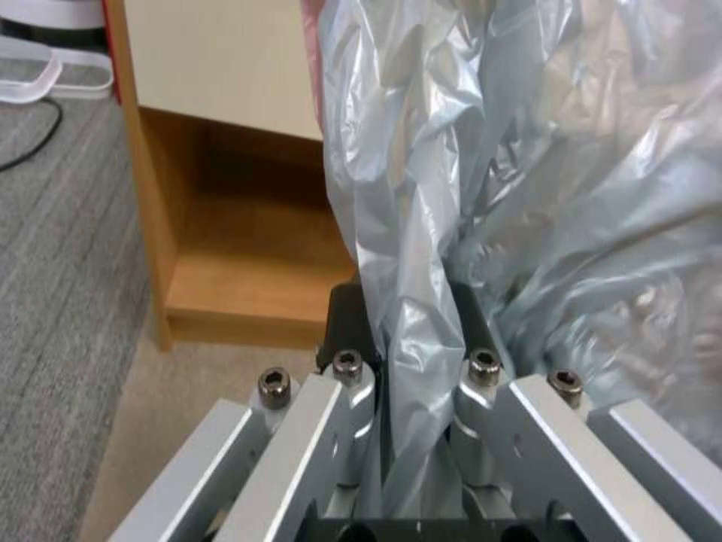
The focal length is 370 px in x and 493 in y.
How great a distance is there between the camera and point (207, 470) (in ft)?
0.227

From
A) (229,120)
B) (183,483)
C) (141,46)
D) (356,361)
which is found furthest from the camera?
(229,120)

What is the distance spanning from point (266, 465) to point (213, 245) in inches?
19.91

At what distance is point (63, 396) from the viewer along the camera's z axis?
17.07 inches

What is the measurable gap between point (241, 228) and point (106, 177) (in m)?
0.297

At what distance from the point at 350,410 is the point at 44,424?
0.492 meters

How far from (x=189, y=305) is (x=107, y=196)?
30.0 centimetres

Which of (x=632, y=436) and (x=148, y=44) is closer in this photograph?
(x=632, y=436)

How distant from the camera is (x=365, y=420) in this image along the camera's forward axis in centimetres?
9.6

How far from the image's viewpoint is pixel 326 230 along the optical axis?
611mm

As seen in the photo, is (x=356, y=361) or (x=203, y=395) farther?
(x=203, y=395)

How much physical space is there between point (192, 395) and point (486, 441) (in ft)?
1.516

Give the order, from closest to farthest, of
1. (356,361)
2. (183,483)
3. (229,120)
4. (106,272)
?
1. (183,483)
2. (356,361)
3. (229,120)
4. (106,272)

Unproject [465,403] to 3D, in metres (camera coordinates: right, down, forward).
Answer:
(0.026, 0.026, 0.093)

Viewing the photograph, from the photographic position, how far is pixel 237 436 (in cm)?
7.7

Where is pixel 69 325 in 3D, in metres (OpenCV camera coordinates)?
(-0.390, 0.056, 0.483)

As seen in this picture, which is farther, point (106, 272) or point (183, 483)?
point (106, 272)

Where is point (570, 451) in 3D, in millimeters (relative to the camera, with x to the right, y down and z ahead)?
(39, 26, 68)

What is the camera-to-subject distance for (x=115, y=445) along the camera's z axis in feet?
1.365

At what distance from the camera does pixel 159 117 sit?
0.383 meters

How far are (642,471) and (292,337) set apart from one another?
476 mm

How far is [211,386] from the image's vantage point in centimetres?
48.2

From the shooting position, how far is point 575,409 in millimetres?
85
